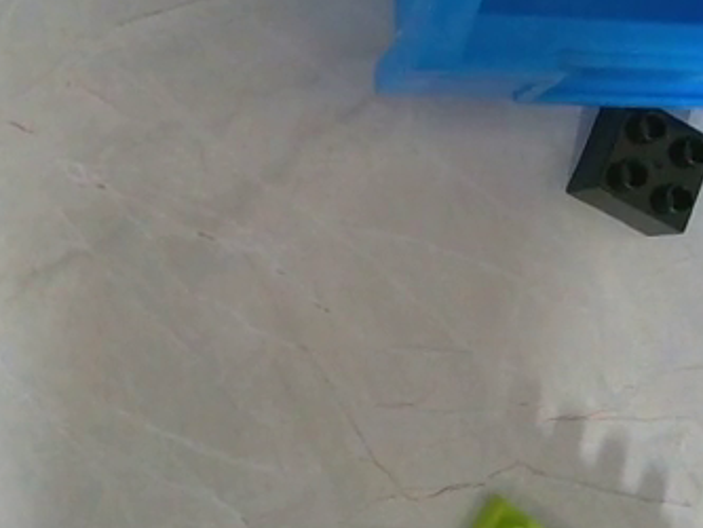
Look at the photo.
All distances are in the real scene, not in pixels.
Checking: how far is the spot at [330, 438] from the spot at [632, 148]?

About 12.3 cm

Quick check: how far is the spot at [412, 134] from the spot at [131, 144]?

About 8.3 cm

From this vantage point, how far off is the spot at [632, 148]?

About 24.6 cm

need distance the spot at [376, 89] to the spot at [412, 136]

About 1.8 cm

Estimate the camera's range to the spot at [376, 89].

About 24.4 cm

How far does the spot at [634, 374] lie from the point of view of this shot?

About 26.5 cm

